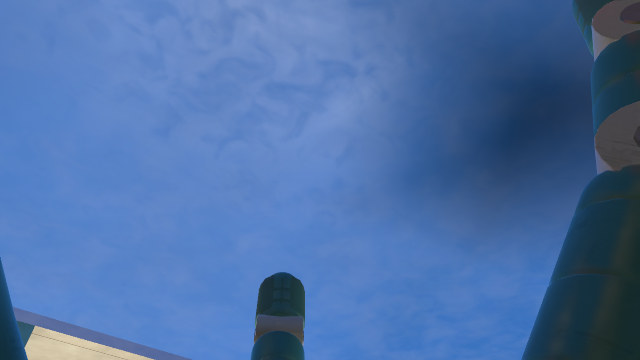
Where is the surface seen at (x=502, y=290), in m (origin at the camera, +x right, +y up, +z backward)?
(0.222, -0.134, -0.582)

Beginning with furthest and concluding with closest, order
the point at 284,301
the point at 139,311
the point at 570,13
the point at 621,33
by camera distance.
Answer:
the point at 139,311, the point at 570,13, the point at 284,301, the point at 621,33

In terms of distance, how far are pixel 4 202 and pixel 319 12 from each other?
0.36 metres

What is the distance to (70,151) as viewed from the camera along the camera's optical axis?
0.43 m

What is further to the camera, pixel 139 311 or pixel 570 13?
pixel 139 311

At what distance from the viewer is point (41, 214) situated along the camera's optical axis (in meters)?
0.48

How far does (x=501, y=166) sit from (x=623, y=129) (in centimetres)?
39.4

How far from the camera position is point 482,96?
0.39 metres

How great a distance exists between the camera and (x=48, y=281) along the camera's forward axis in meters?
0.56

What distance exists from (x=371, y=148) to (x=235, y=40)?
0.15m

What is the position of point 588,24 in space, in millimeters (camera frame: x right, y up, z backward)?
(57, 33, -101)

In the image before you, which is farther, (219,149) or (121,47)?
(219,149)

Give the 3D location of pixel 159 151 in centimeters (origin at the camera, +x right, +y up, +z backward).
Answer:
(-14.4, 2.6, -43.0)

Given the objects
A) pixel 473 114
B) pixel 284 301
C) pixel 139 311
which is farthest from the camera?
pixel 139 311

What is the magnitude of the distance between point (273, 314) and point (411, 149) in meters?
0.29

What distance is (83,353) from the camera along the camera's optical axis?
7.099 feet

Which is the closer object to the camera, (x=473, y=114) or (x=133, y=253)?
(x=473, y=114)

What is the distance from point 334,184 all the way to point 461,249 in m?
0.17

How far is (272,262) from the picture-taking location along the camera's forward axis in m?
0.54

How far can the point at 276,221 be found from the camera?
0.49 meters

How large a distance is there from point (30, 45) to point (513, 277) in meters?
0.54

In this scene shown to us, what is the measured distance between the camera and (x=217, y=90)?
1.274ft

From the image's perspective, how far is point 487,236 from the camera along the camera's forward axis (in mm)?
514
